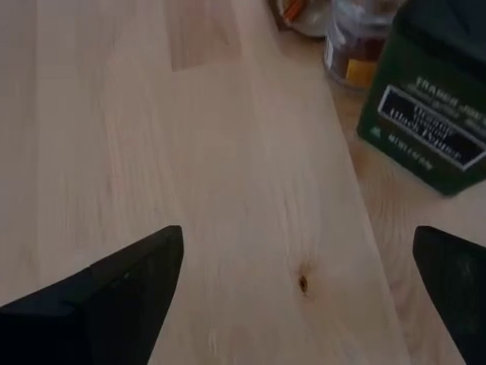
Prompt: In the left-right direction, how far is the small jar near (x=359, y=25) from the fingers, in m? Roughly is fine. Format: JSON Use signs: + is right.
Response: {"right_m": 0.03}

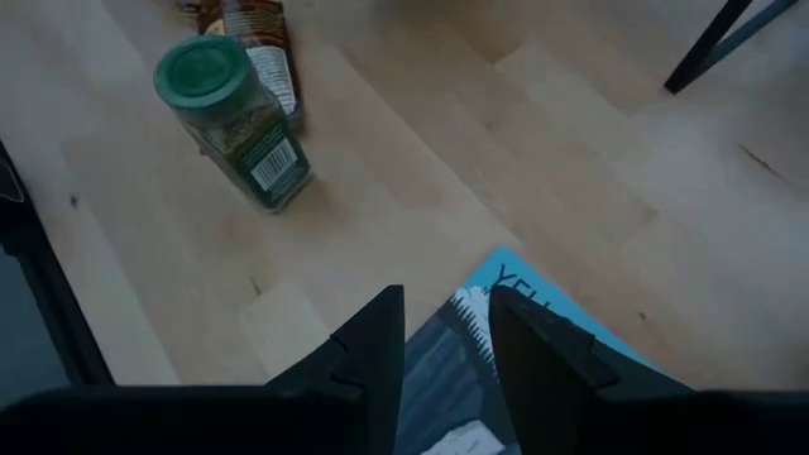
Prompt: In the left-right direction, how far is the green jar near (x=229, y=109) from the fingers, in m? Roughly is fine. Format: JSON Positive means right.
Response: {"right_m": -0.10}

